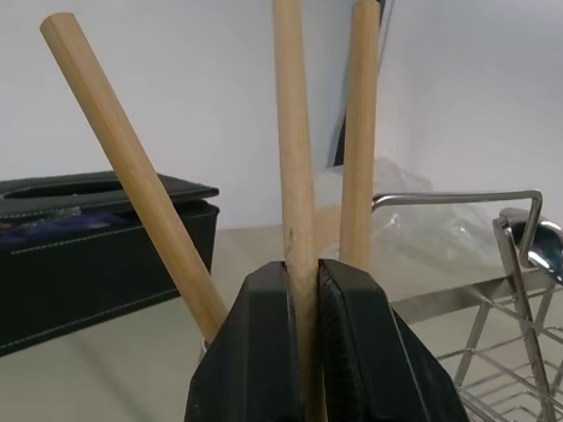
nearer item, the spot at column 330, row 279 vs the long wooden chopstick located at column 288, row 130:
The spot at column 330, row 279.
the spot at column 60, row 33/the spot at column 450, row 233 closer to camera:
The spot at column 60, row 33.
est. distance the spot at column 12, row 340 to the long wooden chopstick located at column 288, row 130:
0.297m.
